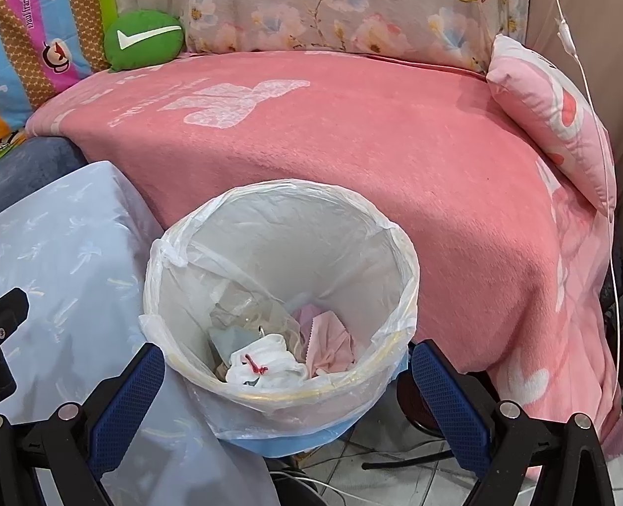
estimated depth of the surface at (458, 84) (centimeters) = 61
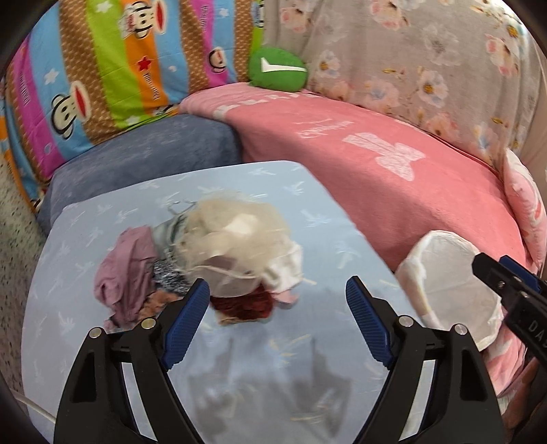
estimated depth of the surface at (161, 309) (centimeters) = 20
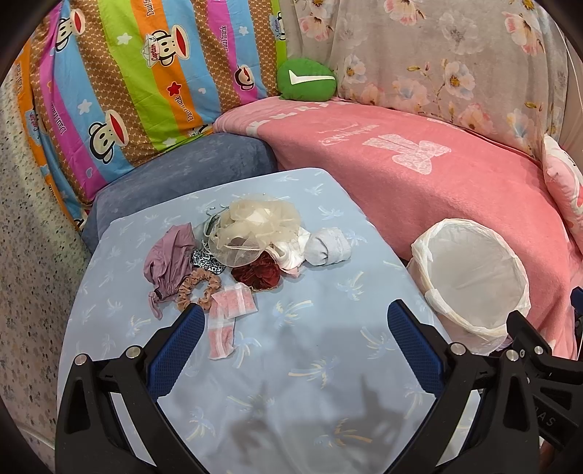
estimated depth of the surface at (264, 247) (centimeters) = 28
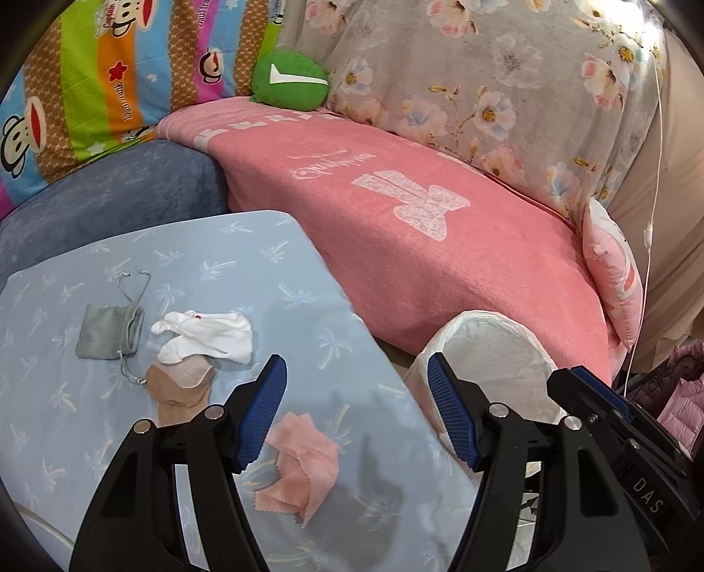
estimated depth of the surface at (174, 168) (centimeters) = 52
